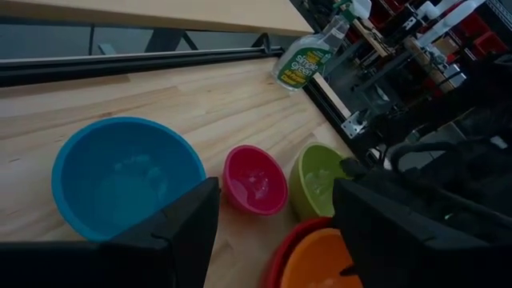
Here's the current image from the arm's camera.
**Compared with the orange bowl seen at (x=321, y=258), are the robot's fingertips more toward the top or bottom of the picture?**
The robot's fingertips are nearer the top of the picture than the orange bowl seen at (x=321, y=258).

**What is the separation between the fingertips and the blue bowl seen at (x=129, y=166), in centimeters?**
Straight-line range from the fingertips to the blue bowl seen at (x=129, y=166): 27.7cm.

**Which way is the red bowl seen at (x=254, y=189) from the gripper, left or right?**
Relative to the end effector, the red bowl seen at (x=254, y=189) falls on the left.

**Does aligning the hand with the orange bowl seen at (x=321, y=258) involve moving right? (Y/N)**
Y

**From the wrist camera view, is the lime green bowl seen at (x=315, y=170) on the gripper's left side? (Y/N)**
N

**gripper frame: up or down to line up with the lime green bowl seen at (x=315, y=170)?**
For pointing at the lime green bowl seen at (x=315, y=170), the required vertical shift in the gripper frame is down.

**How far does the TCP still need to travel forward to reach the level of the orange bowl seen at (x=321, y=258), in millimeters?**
The fingertips would come level with the orange bowl seen at (x=321, y=258) after a forward move of 179mm.

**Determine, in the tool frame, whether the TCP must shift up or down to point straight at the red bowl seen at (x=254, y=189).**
To aim directly at the red bowl seen at (x=254, y=189), the end effector must shift, in its own frame, down.

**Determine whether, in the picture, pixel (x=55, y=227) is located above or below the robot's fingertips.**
In the picture, pixel (x=55, y=227) is below the robot's fingertips.

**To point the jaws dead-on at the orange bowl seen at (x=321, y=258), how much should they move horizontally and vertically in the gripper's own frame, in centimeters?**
The sideways and vertical offset from the gripper's axis to the orange bowl seen at (x=321, y=258) is 7.4cm right and 20.5cm down.

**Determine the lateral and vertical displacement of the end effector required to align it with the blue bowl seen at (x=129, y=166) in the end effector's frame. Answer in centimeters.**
The in-plane displacement from the gripper axis to the blue bowl seen at (x=129, y=166) amounts to 17.3cm left and 7.9cm down.

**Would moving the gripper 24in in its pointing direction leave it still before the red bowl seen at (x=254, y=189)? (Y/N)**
N

